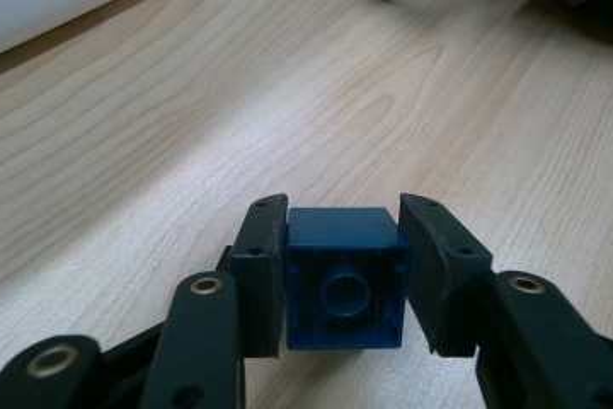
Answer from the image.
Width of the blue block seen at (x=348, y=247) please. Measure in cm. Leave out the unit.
2.7
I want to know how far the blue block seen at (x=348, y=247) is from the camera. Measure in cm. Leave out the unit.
8.2
